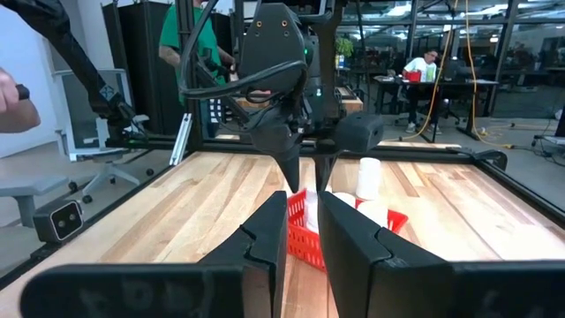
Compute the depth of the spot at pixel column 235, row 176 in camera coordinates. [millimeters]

It's 637 mm away.

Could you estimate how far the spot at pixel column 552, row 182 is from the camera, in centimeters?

229.6 cm or so.

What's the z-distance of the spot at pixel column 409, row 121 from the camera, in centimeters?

About 368.2 cm from the camera.

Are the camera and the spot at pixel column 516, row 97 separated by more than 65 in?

yes

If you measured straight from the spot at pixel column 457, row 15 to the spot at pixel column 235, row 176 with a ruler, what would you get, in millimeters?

Estimated: 4258 mm.

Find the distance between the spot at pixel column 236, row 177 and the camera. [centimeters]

Estimated at 62.6 cm.

